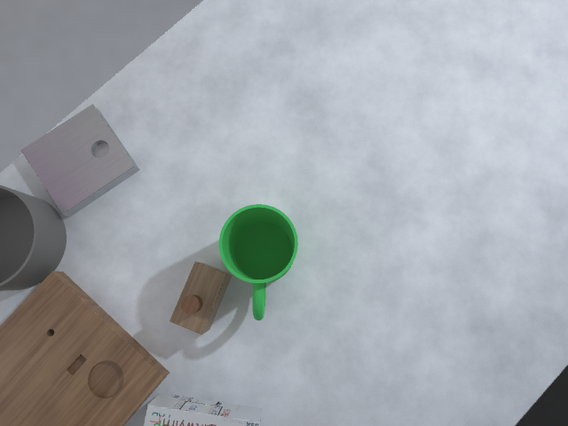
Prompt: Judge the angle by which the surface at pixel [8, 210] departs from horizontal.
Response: 0°

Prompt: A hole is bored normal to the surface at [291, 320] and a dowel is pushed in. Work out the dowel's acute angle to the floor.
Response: 90°

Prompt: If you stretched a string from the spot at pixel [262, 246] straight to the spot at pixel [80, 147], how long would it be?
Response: 9.5 inches

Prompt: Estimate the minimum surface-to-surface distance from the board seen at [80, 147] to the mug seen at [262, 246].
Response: 5.6 inches

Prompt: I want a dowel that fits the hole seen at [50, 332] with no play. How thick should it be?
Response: 0.3 inches

